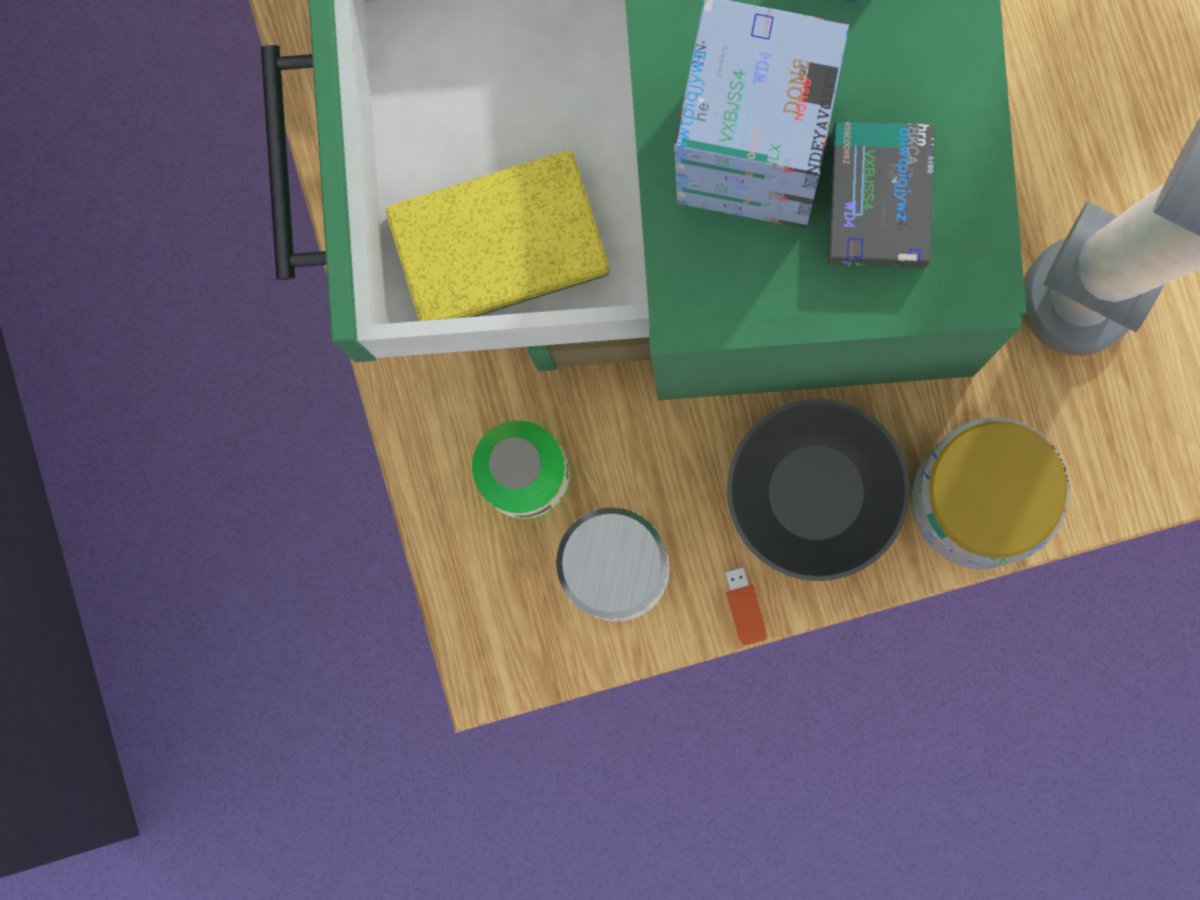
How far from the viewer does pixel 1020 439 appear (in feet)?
6.196

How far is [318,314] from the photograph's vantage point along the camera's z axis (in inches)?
109.25

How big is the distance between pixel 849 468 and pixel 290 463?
87.0 centimetres

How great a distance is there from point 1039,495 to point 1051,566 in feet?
2.846

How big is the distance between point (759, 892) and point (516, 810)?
0.219 metres

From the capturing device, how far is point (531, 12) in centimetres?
187.6

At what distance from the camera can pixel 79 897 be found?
9.016ft

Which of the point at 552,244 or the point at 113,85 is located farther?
the point at 113,85

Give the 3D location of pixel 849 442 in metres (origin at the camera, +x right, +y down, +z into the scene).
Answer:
(0.156, -0.005, 2.003)

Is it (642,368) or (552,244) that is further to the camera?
(642,368)

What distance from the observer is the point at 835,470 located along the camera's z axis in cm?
200.8

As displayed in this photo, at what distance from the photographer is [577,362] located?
1.986m

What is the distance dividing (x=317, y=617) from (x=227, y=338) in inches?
10.02

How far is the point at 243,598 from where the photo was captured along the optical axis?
276.1 cm

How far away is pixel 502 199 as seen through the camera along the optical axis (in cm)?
184.4

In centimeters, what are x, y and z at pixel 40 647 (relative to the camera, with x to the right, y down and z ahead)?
(-44.8, 15.8, 256.0)

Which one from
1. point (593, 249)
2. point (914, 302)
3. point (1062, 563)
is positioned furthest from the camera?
point (1062, 563)
